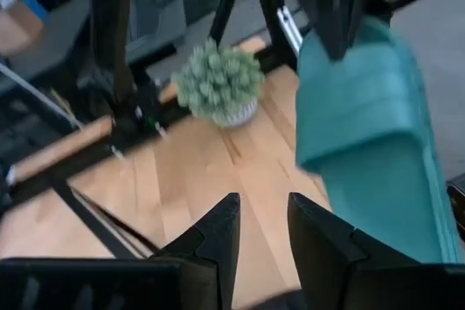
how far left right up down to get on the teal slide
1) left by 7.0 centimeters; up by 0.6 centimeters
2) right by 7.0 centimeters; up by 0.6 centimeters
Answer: 2
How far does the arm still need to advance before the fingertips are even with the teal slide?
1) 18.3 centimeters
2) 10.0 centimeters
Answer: 2
